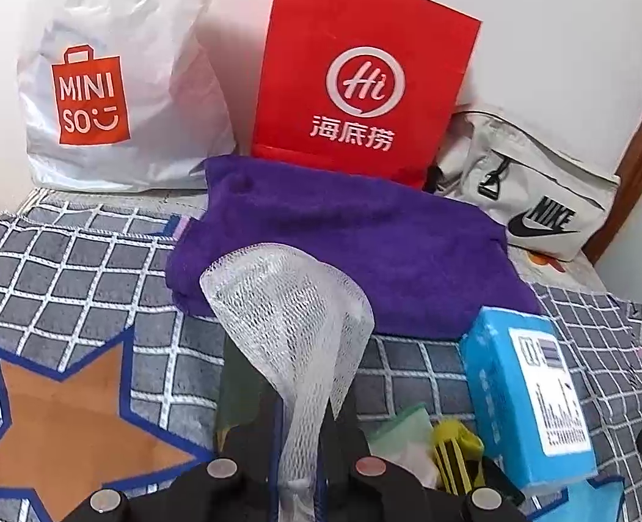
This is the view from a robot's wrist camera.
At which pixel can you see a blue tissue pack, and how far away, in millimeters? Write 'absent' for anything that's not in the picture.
(531,400), 239 millimeters
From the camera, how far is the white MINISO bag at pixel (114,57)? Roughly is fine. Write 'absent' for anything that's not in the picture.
approx. 259 millimeters
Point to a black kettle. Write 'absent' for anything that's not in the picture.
absent
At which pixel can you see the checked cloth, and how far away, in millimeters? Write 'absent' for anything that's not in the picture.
(53,302), 263 millimeters
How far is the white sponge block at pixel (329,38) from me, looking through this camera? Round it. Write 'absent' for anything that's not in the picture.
absent
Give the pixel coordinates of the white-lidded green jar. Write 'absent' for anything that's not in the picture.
absent
